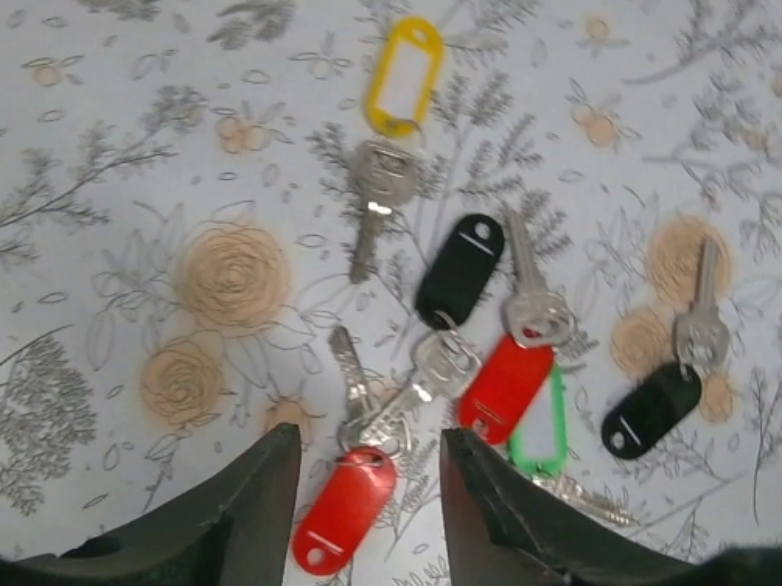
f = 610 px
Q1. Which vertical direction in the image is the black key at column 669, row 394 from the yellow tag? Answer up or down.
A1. down

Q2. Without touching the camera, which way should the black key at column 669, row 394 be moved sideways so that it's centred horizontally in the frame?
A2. left

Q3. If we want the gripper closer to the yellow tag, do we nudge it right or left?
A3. right

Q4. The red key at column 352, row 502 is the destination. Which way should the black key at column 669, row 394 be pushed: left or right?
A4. left

